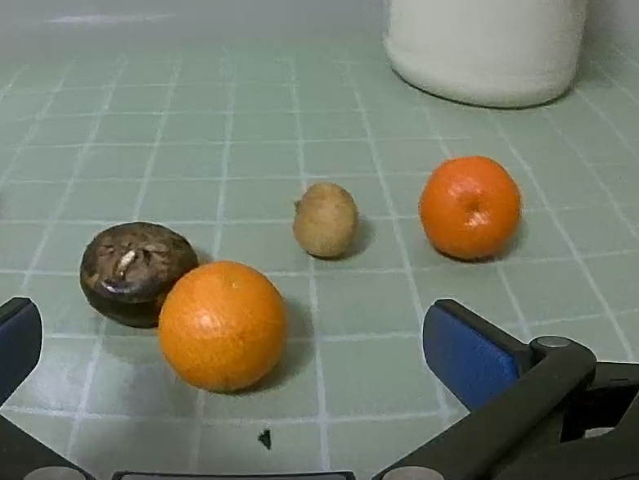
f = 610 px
Q: Tell me whether the small tan fruit at pixel (x=323, y=219) is left or right of the large orange at pixel (x=223, y=326) in the image.
(A) left
(B) right
A: B
Q: As seen in the frame, should the small tan fruit at pixel (x=323, y=219) be carried up or down to reach the large orange at pixel (x=223, y=326)?
(A) up
(B) down
A: B
Q: I'm trying to figure out the layout here. Is the dark brown fruit at pixel (x=137, y=273) on the left or the right of the small tan fruit at pixel (x=323, y=219) in the photo?
(A) right
(B) left
A: B
Q: Suppose the fingers open to 2 cm. Is the large orange at pixel (x=223, y=326) too wide to slip between them?
(A) Yes
(B) No
A: A
Q: Fingers open to 6 cm. Is the small tan fruit at pixel (x=323, y=219) too wide for them?
(A) No
(B) Yes
A: A
